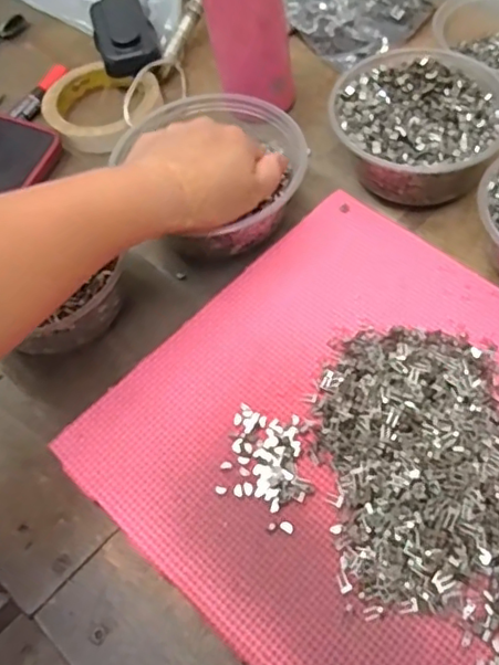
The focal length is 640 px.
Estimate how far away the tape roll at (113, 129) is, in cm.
56.5
